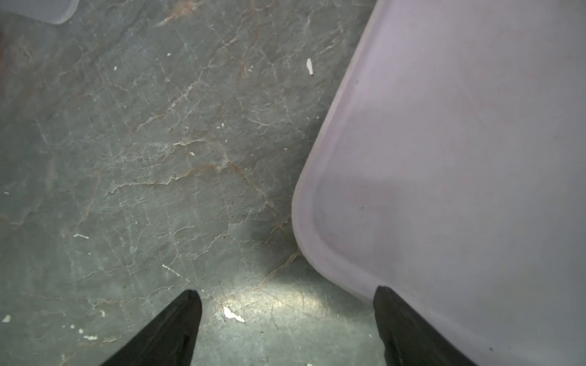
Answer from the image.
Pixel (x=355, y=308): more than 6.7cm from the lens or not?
Yes.
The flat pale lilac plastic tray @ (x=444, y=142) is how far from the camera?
About 10.0cm.
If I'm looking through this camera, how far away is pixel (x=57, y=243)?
About 16.4cm.
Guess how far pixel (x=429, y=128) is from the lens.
About 10.2cm.
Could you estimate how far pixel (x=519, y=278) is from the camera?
About 9.3cm.
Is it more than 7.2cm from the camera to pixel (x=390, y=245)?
Yes.
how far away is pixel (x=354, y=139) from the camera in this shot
About 11.1cm.
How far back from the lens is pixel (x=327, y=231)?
About 11.5cm.
